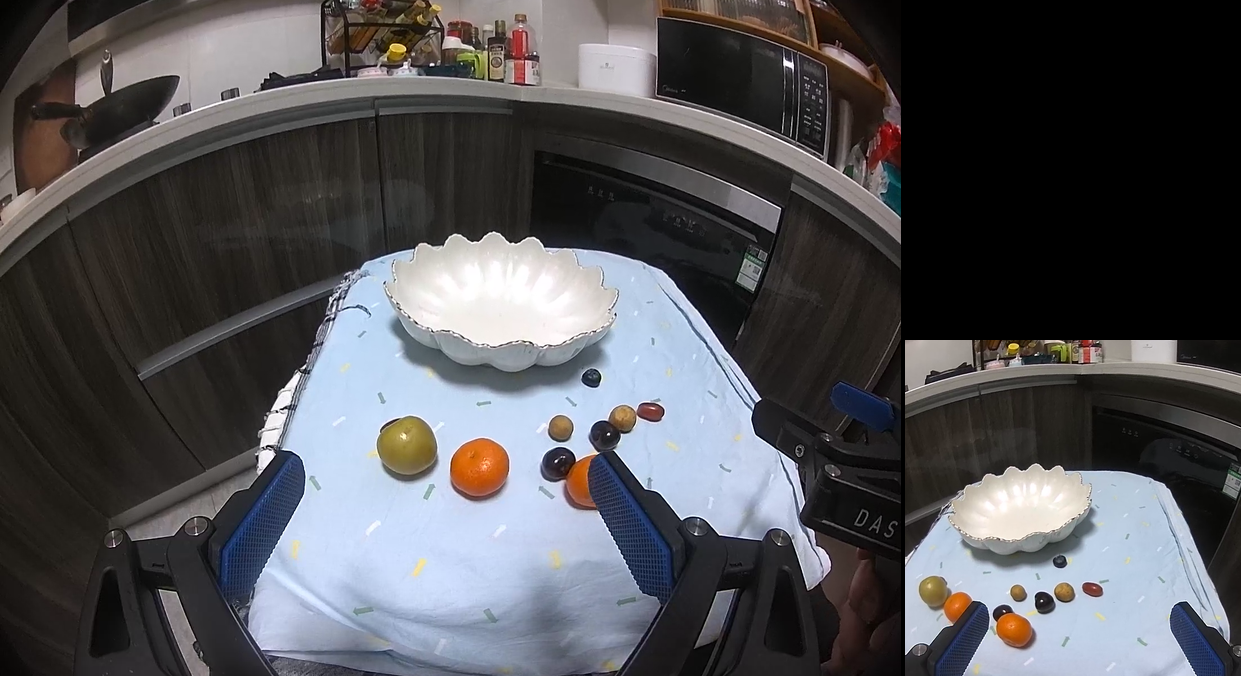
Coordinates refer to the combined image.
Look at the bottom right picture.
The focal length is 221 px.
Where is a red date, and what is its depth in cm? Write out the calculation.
Location: (1091, 588)
Edge pixels: (1081, 587), (1103, 591)
Size in pixels = √((1103 − 1081)² + (591 − 587)²) = 22 px
Physical size ≈ 3.2 cm
Depth = focal length × physical size ÷ size in pixels = 221 × 3.2 ÷ 22 = 32.1 cm
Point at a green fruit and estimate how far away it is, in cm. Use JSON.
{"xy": [933, 591], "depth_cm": 26.7}
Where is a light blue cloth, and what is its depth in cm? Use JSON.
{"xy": [1095, 666], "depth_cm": 22.4}
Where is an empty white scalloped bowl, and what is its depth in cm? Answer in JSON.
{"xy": [1023, 512], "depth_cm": 47.5}
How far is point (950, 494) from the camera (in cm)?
65.8
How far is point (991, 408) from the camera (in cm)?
57.8
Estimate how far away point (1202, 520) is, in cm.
55.6
